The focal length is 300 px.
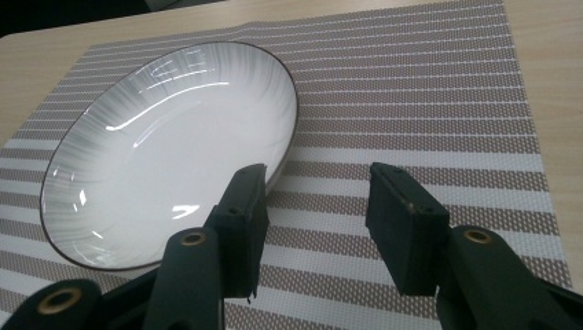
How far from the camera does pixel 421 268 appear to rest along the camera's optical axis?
74 millimetres

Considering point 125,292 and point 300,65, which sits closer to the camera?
point 125,292

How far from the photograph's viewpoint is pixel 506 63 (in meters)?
0.200

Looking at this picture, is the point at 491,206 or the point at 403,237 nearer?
the point at 403,237

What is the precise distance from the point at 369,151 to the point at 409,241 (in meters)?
0.121

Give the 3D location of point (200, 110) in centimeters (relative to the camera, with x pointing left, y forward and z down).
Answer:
(7.5, 24.5, -4.4)

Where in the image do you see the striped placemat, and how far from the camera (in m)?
(426, 103), 0.198 m

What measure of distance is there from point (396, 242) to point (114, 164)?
22.9cm

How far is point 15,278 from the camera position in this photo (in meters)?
0.208

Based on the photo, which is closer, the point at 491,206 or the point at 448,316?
the point at 448,316

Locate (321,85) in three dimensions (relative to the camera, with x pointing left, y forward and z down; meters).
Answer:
(-0.023, 0.233, -0.061)

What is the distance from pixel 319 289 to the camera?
0.153m

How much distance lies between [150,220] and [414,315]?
6.68 inches

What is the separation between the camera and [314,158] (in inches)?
7.77

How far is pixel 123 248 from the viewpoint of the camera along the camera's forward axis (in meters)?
0.186

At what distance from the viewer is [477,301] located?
53 mm

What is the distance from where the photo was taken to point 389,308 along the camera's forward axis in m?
0.141

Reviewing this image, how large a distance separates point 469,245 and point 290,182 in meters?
0.134
